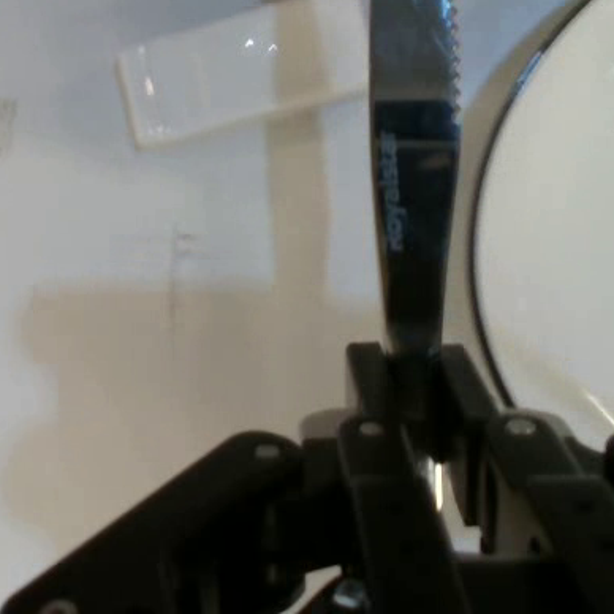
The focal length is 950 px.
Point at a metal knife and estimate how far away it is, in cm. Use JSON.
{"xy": [413, 45], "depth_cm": 16.0}
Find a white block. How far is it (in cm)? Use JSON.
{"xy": [269, 60], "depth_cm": 27.7}
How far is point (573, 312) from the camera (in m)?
0.278
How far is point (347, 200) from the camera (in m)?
0.290
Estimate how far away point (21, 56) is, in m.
0.305
